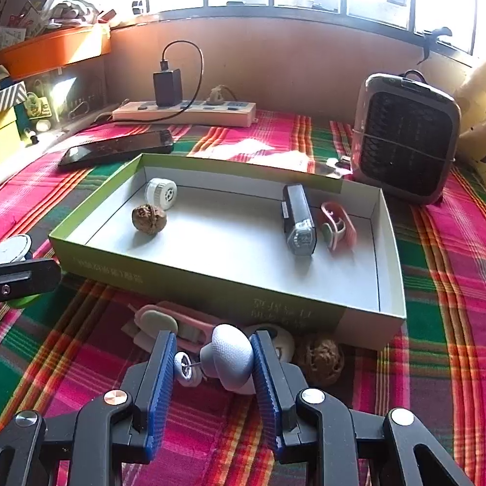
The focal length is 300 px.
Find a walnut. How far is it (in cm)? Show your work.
Location: (148, 218)
Edges: (132, 212), (164, 227)
Size in pixels = sqrt((164 - 132)^2 + (227 - 212)^2) = 35 px
Physical size: about 2.9 cm
Distance = focal length * physical size / size in pixels = 300 * 2.9 / 35 = 24.9 cm
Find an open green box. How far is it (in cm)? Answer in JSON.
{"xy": [212, 280], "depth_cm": 16.6}
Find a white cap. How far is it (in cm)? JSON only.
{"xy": [160, 190], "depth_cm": 25.8}
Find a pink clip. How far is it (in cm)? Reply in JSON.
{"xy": [336, 225], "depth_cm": 23.2}
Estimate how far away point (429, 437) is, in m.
0.053
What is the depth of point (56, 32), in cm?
38.5
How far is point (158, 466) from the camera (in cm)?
12.5
